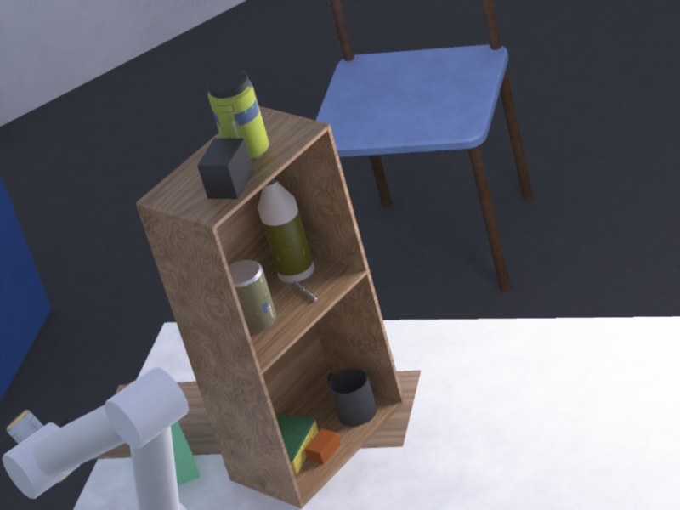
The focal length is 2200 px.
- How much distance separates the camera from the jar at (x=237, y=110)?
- around 362 centimeters
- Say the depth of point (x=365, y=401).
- around 403 centimeters
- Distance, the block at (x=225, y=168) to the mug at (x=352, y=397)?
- around 63 centimeters
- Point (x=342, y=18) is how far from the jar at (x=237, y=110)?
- around 189 centimeters
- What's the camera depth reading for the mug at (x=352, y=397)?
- around 401 centimeters
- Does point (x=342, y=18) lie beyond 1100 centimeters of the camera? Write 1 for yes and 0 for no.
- 0
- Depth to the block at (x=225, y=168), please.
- around 357 centimeters
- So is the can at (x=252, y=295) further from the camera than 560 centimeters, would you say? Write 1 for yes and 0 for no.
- 0
